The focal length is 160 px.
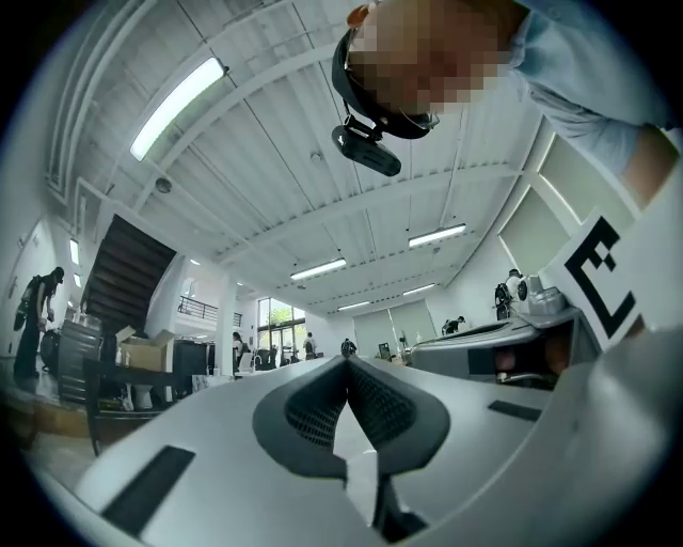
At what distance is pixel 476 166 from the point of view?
1790 mm

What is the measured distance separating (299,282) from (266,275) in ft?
2.955

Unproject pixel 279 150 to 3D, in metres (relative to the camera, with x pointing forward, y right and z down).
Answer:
(1.405, -0.702, -1.347)

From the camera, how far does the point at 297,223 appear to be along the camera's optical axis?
7.484 feet

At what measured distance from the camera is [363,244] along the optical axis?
3211 mm

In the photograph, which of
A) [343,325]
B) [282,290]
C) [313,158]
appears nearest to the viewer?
[313,158]

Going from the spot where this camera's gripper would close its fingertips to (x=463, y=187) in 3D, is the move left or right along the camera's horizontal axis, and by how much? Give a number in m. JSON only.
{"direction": "right", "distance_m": 1.961}

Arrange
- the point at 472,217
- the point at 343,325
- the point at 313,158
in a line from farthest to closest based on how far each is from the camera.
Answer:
1. the point at 343,325
2. the point at 472,217
3. the point at 313,158

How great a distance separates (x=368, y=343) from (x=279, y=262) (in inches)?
144.93

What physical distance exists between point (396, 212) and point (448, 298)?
154.33 inches

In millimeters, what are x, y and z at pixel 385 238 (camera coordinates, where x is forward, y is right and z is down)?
(3149, 827, -742)

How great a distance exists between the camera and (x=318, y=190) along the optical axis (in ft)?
6.517

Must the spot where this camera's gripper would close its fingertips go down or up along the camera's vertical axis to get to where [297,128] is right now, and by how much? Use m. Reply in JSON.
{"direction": "up", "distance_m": 1.519}

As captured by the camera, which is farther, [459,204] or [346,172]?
[459,204]

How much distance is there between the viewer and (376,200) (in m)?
2.039

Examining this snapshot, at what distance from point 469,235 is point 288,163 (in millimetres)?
4139

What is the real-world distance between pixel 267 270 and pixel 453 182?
12.741 feet

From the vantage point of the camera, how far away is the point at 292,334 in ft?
17.279

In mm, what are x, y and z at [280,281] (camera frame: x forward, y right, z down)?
(4050, -1686, 154)

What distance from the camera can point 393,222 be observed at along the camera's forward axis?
2.746 metres

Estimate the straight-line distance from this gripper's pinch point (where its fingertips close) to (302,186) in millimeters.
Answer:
2211

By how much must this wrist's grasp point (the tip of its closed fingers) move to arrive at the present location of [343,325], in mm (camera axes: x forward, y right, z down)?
(5131, -60, 1603)

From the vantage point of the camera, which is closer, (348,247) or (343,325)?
(348,247)

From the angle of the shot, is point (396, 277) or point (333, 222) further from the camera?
point (396, 277)

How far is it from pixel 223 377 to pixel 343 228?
9.630ft

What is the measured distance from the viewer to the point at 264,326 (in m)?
5.541

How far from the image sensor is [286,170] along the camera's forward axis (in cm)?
163.8
